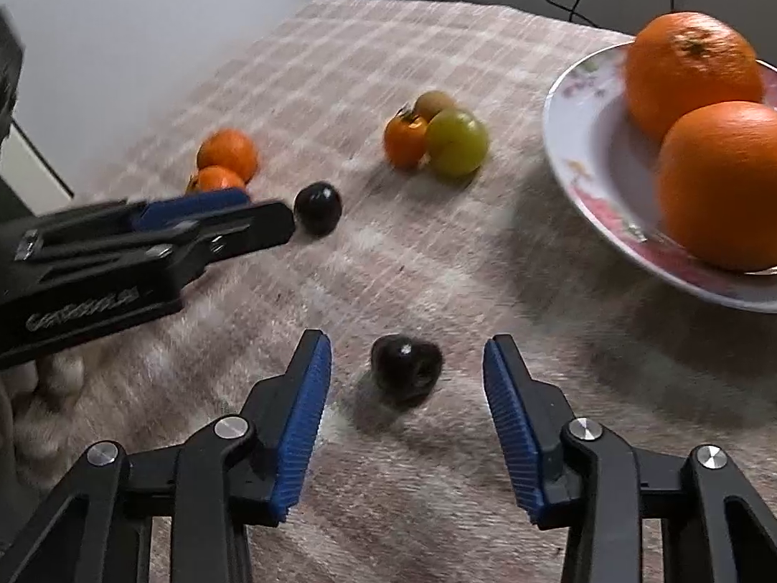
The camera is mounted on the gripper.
* **true width of the green fruit at x=457, y=136:** 0.031 m
* **the green fruit at x=457, y=136 range from camera:** 0.210 m
* **nearest pick (the large orange at x=740, y=175, the white floral plate):** The large orange
* **the white floral plate at x=600, y=159 to the large orange at x=740, y=175 dist:** 0.082 m
